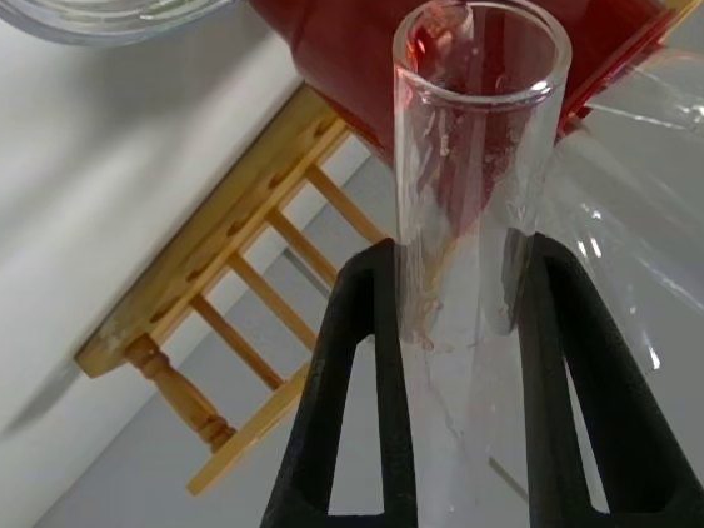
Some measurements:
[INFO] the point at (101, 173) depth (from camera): 25 cm
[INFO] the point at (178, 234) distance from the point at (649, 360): 32 cm
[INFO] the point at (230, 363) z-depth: 60 cm
